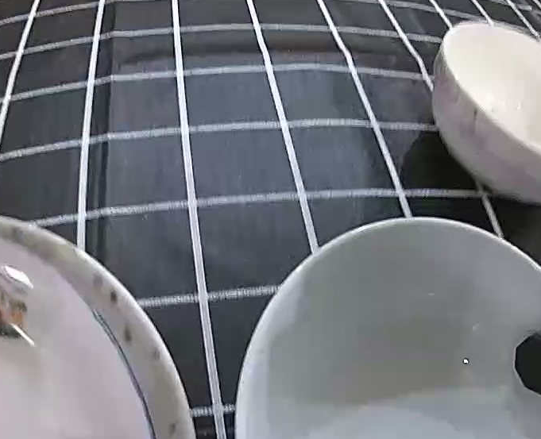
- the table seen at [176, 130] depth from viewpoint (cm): 24.0
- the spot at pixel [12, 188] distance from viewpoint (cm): 21.2
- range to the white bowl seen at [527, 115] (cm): 26.6
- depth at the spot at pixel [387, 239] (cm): 13.3
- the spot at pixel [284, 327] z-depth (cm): 11.8
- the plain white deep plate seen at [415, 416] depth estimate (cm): 14.2
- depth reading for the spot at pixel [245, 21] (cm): 30.1
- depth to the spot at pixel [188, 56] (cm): 27.4
